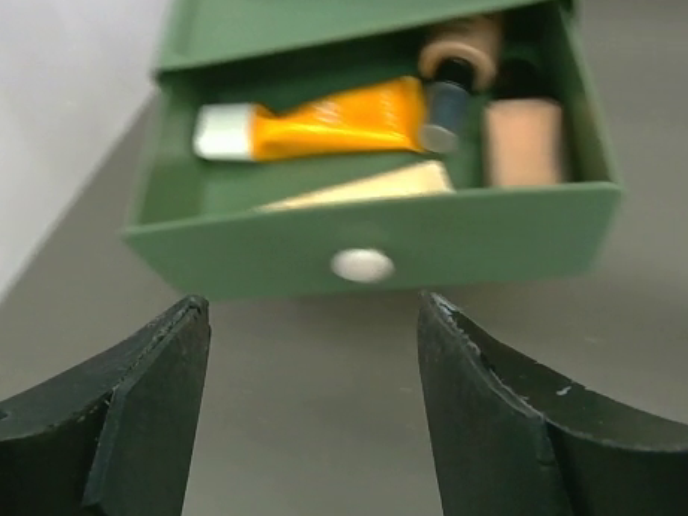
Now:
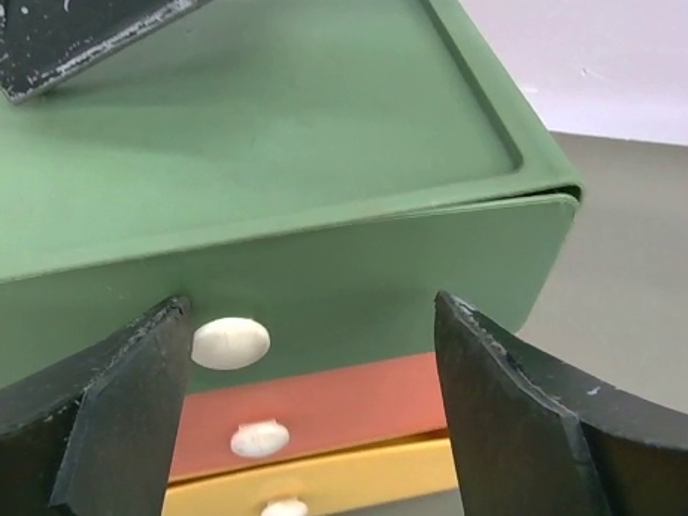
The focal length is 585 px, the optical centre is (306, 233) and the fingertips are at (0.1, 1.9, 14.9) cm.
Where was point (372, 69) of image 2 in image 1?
out of view
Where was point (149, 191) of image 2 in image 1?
[319, 14]
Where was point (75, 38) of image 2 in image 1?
out of view
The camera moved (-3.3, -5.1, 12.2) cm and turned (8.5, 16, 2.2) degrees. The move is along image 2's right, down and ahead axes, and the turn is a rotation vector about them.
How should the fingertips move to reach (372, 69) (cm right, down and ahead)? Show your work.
Match in image 1: out of view, so can't triangulate
Depth ≈ 17.8 cm
Right of the camera = (x - centre x) * depth / focal length = (372 - 306) * 17.8 / 585 = 2.0 cm
Down from the camera = (y - centre y) * depth / focal length = (69 - 233) * 17.8 / 585 = -5.0 cm
Offset = (right, down, depth) - fingertips = (2.0, -5.0, 17.8) - (0.1, 1.9, 14.9) = (1.9, -6.9, 2.9) cm
Would the fingertips close on that exact spot? no
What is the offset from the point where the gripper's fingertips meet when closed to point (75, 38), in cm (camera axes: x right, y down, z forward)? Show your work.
Match in image 1: out of view, so can't triangulate
Depth ≈ 15.9 cm
Right of the camera = (x - centre x) * depth / focal length = (75 - 306) * 15.9 / 585 = -6.3 cm
Down from the camera = (y - centre y) * depth / focal length = (38 - 233) * 15.9 / 585 = -5.3 cm
Offset = (right, down, depth) - fingertips = (-6.3, -5.3, 15.9) - (0.1, 1.9, 14.9) = (-6.4, -7.2, 1.0) cm
Would the fingertips close on that exact spot? no
